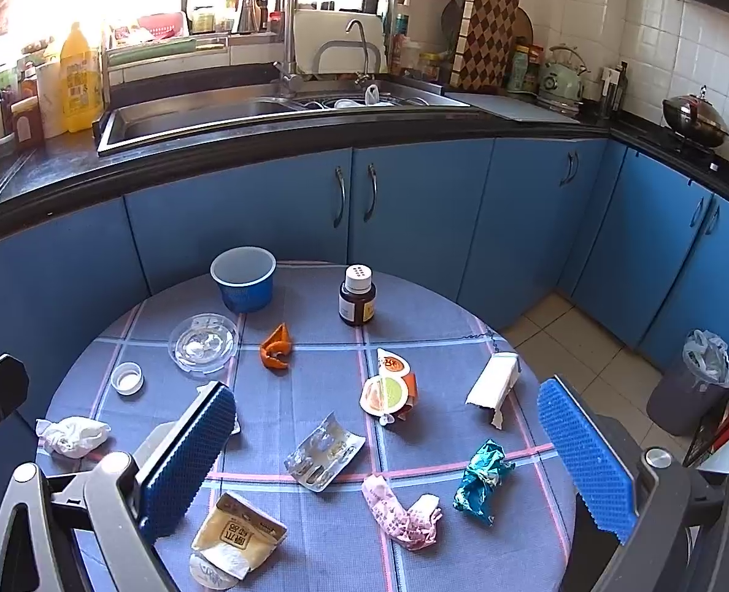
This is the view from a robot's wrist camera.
Query: Please tell me the depth of the silver blister pack at pixel column 324, row 456 as seen from the camera. Reply in plain English.
Result: I'd say 323 millimetres.
Query: Depth-wise, which is further back, point column 70, row 247 or the crumpled pink wrapper at pixel column 401, row 512? Reply in plain English.
Result: It would be point column 70, row 247.
Query: How far off is point column 283, row 392 from whoever took this picture? Reply in plain English.
Result: Roughly 388 millimetres.
Query: Guess how far the scrunched teal foil wrapper at pixel column 480, row 477 is from the lens. Reply in plain English.
Result: Approximately 295 millimetres.
Query: Is point column 664, row 69 nearer the camera than point column 494, row 477, or is it the reverse? Reply in plain English.
Result: Point column 494, row 477 is in front.
